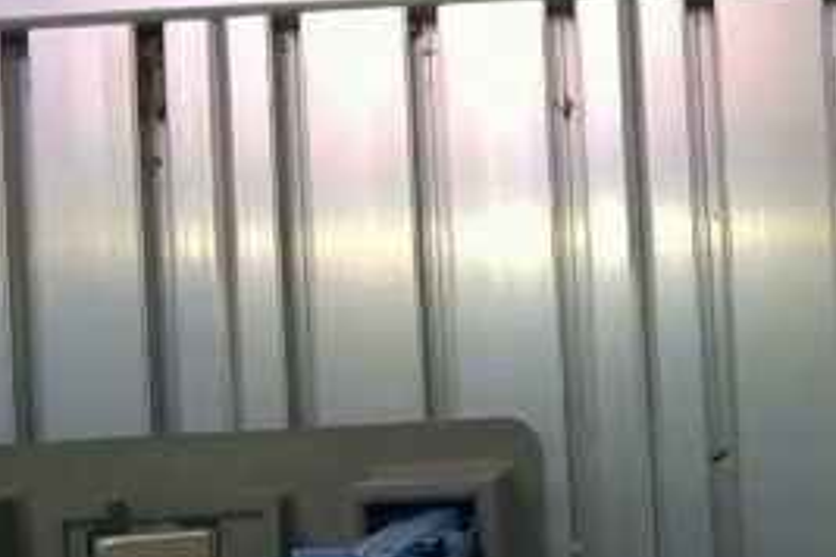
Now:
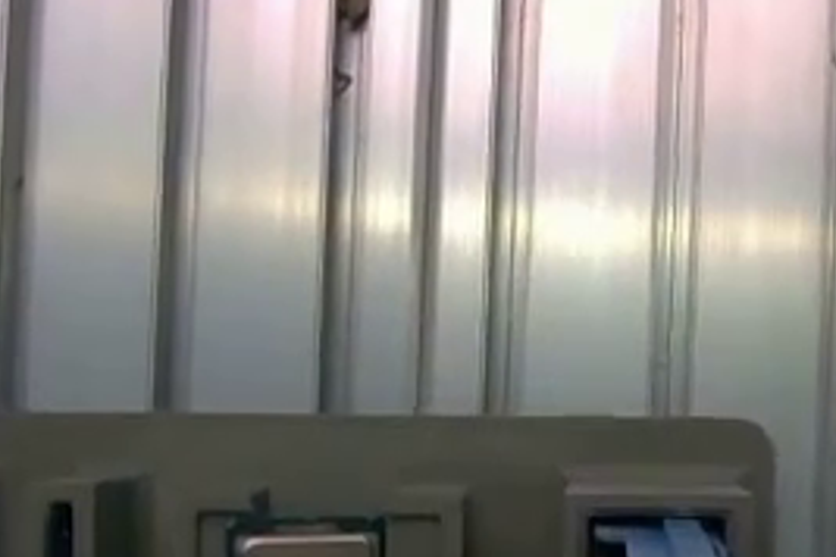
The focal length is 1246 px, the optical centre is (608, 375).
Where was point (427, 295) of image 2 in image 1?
[234, 333]
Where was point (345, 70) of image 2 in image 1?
[155, 153]
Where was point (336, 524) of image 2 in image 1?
[180, 523]
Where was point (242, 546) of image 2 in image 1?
[100, 545]
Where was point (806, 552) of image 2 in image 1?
[564, 518]
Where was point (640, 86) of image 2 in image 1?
[395, 145]
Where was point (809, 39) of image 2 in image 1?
[529, 94]
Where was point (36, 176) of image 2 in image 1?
out of view
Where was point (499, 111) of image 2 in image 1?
[281, 175]
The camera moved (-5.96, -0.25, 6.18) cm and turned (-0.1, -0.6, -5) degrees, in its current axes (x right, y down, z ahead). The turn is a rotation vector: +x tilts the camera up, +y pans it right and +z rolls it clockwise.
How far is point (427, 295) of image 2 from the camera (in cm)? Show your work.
Match in image 1: (234, 333)
Lens distortion: small
With the camera's turn undone = (234, 333) rotated by (0.1, 0.6, 5) degrees = (253, 299)
Shift in x = 253 − 427 = -174 px
Pixels from centre = 253 − 608 = -355 px
Depth = (focal length × move right − pixels from centre × move ahead) / shift = (1246 × (-5.96) − (-355) × 6.18) / (-174) = (-7426.16 − (-2193.9)) / (-174) = -5232.26 / (-174) = 30.1 cm
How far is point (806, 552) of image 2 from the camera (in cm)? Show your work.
Match in image 1: (564, 518)
Lens distortion: small
With the camera's turn undone = (564, 518) rotated by (0.1, 0.6, 5) degrees = (565, 512)
Shift in x = 565 − 806 = -241 px
Pixels from centre = 565 − 608 = -43 px
Depth = (focal length × move right − pixels from centre × move ahead) / shift = (1246 × (-5.96) − (-43) × 6.18) / (-241) = (-7426.16 − (-265.74)) / (-241) = -7160.42 / (-241) = 29.7 cm
